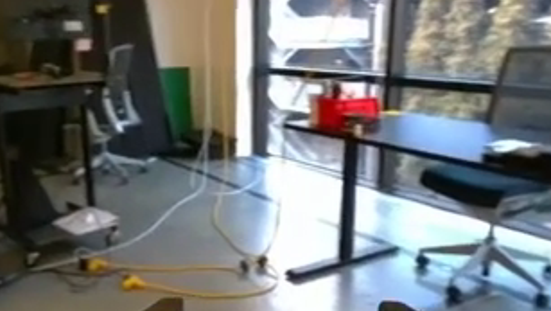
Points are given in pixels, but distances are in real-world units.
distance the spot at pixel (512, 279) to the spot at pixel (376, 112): 1.17 m
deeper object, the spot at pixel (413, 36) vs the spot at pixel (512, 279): The spot at pixel (413, 36)
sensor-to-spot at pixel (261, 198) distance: 4.29 m
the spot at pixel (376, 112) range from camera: 2.75 m
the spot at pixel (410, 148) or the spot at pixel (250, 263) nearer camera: The spot at pixel (410, 148)
